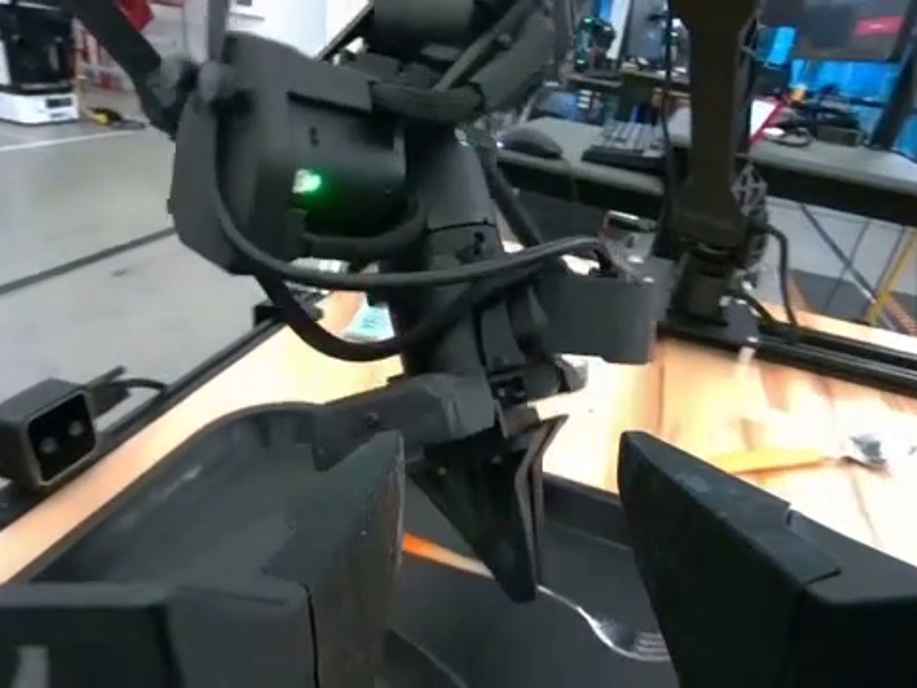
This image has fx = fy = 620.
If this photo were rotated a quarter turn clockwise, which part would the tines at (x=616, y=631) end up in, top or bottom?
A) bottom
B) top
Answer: A
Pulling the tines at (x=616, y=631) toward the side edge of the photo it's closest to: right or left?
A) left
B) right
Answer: B
